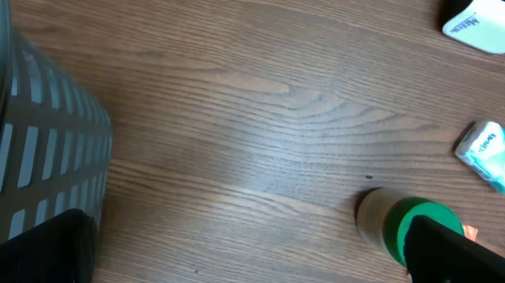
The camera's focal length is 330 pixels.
My fingers vs the pale green packet @ (489, 150): how far apart, left to right? Roughly is fine. Use a full sentence. -> The left/right displacement of the pale green packet @ (489, 150) relative to the tool tip is 271 mm to the right.
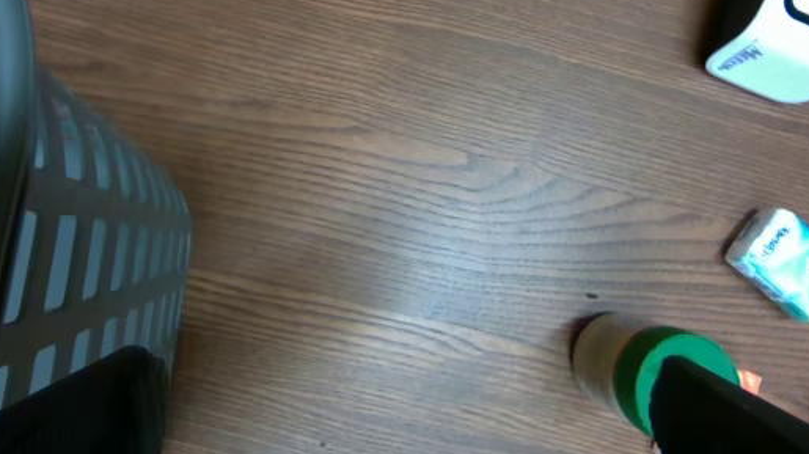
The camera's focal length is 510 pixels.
My fingers vs the pale green packet @ (778, 252): how far apart, left to right? Roughly is fine. Use a full sentence. -> The left/right displacement of the pale green packet @ (778, 252) relative to the tool tip is 269 mm to the right.
